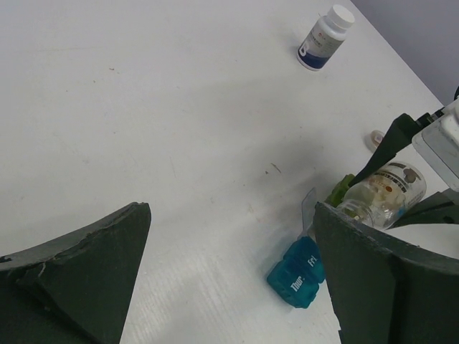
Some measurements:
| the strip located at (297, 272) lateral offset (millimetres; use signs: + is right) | 60 |
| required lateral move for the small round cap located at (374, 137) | right |
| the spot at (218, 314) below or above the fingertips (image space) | below |
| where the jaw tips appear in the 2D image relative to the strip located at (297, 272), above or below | above |
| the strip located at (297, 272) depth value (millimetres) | 247 |
